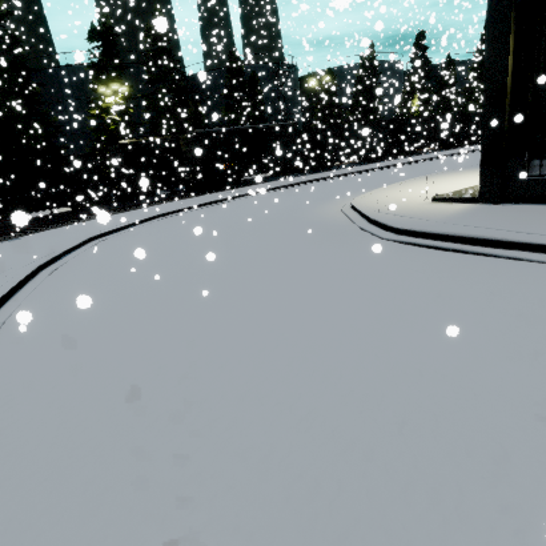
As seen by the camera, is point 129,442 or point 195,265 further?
point 195,265

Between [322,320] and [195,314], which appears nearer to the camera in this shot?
[322,320]

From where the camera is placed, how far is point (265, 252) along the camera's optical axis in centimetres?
1229

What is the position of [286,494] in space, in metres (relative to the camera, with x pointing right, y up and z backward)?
(0.11, -1.79, -3.29)

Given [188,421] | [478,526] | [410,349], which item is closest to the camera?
[478,526]

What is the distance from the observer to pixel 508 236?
9.40 meters

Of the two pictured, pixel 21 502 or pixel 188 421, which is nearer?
pixel 21 502

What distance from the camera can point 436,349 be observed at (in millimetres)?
5402

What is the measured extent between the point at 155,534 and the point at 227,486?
2.23 feet

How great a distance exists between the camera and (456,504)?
3032mm

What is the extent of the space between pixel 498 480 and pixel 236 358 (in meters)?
3.44

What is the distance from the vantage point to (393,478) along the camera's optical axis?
333cm

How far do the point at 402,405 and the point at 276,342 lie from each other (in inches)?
89.3

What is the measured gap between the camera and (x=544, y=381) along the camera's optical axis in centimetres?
447

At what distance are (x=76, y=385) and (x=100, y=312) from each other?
10.8ft

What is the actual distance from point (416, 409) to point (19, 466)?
401cm

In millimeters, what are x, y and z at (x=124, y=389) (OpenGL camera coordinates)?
(-1916, -1508, -5294)

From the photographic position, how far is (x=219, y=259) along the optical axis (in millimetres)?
12216

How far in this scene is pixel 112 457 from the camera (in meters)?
3.97

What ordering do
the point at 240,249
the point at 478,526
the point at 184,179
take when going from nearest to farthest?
the point at 478,526
the point at 240,249
the point at 184,179

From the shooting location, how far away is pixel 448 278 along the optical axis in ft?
26.5

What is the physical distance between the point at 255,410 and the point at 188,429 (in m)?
0.73

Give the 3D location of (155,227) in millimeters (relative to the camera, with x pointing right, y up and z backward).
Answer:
(-5937, 2221, -21445)
